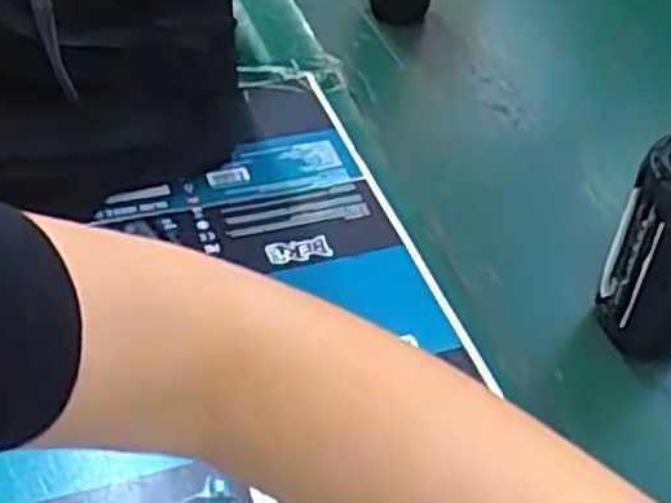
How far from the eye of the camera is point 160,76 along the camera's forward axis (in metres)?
0.522

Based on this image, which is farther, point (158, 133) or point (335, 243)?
point (335, 243)

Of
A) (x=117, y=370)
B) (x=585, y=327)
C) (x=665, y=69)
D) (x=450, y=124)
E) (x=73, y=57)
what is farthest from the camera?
(x=665, y=69)

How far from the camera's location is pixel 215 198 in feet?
1.981

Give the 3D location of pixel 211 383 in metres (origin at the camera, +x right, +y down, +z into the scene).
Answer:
(-0.040, 0.042, 0.282)

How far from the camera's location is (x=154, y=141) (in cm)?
53.5

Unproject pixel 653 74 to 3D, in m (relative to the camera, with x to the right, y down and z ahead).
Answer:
(0.333, -0.185, 0.906)

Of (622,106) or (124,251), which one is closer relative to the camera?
(124,251)

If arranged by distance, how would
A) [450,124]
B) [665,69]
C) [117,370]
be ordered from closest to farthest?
[117,370] < [450,124] < [665,69]

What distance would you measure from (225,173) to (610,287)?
10.68 inches

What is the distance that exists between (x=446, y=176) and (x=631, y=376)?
0.266 metres

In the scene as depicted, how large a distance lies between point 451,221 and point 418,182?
1.77 inches

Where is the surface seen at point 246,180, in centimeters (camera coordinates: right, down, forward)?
(-6.3, -5.0, 62.1)

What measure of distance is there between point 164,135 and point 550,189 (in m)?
0.360

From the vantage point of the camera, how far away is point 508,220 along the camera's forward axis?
0.759 meters

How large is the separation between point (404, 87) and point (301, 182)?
0.193 metres

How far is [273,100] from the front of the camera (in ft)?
2.279

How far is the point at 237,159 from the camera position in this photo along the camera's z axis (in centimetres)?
62.6

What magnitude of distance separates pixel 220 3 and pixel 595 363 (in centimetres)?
33.1

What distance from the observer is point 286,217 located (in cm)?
60.4

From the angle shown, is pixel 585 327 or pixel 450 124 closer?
pixel 585 327

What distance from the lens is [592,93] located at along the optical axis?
0.932 meters

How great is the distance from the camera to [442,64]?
779mm
